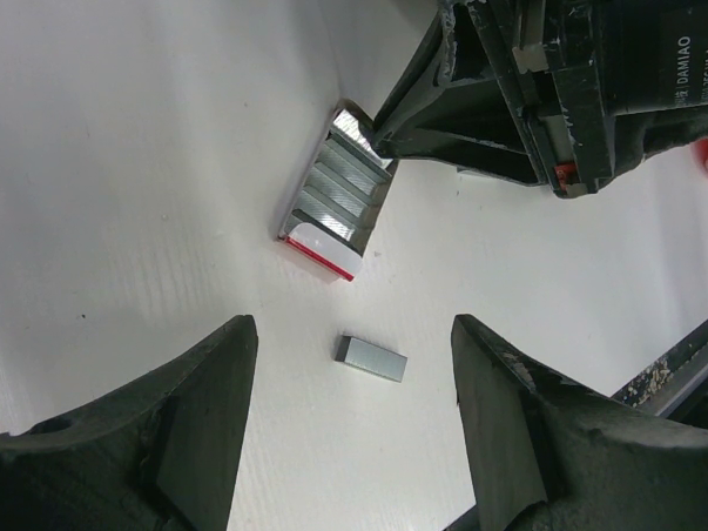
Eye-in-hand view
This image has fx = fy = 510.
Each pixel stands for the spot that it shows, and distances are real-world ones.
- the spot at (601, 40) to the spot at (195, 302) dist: 15.9 cm
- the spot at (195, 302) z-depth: 19.6 cm
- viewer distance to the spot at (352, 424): 23.6 cm
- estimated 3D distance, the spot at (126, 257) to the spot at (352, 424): 12.4 cm
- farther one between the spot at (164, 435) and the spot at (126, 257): the spot at (126, 257)
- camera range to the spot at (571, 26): 11.2 cm
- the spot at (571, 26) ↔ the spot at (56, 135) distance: 16.0 cm
